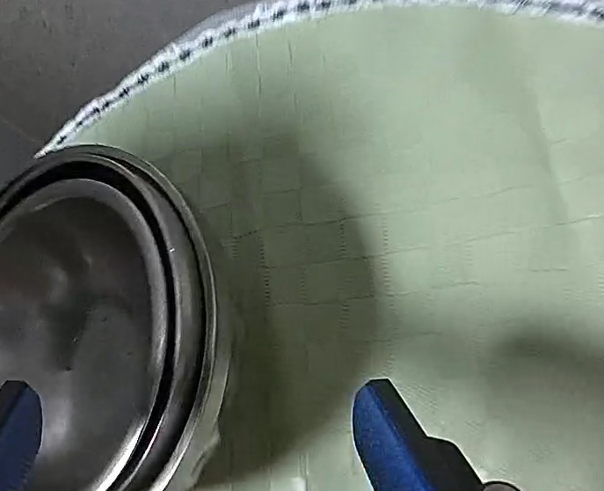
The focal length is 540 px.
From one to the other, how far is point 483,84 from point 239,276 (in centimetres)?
13.8

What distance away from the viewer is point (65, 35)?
111.3 centimetres

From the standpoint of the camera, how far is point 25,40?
1101mm

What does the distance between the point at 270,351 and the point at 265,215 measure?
2.42 inches

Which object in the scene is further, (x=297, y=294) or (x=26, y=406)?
(x=297, y=294)

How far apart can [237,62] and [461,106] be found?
0.120 meters

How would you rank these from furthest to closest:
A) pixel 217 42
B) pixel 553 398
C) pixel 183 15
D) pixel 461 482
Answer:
pixel 183 15
pixel 217 42
pixel 553 398
pixel 461 482

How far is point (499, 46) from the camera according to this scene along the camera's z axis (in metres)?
0.229

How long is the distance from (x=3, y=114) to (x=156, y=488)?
1510 mm

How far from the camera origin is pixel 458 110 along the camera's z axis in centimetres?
22.8

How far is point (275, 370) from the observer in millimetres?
217

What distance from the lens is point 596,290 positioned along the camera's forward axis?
187mm

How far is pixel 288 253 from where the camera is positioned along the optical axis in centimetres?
23.4

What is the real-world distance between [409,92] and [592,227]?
0.100m

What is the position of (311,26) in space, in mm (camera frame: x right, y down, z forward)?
(8, -112, 268)

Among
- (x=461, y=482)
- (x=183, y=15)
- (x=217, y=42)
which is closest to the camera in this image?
(x=461, y=482)

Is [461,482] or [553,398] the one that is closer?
[461,482]

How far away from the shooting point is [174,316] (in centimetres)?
15.7

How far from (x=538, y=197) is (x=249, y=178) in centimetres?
13.0

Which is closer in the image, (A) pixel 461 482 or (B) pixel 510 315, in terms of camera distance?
(A) pixel 461 482

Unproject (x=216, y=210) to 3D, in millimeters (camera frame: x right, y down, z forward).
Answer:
(-40, -16, 253)

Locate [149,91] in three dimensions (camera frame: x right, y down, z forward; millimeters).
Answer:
(-84, -88, 294)

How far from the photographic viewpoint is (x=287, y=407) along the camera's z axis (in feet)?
0.692
